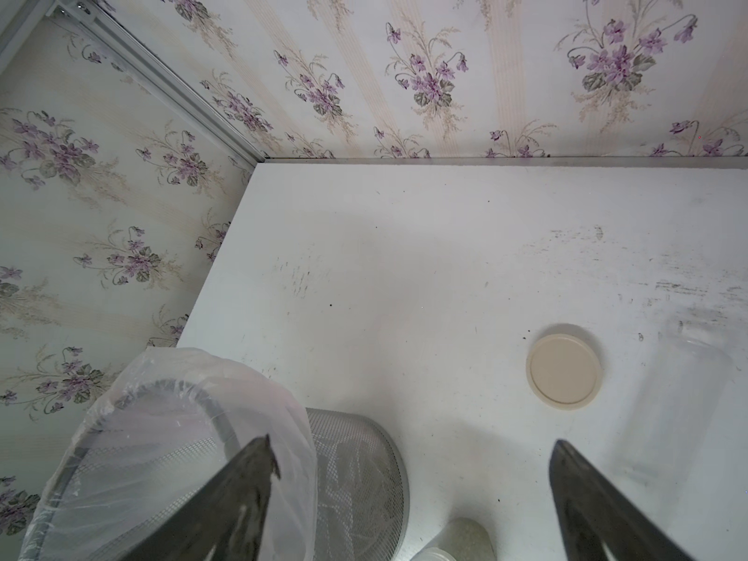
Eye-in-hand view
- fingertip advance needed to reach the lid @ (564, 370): 9.0 inches.
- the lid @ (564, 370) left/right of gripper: Right.
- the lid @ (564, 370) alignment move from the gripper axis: 7.2 inches right, then 6.7 inches down.
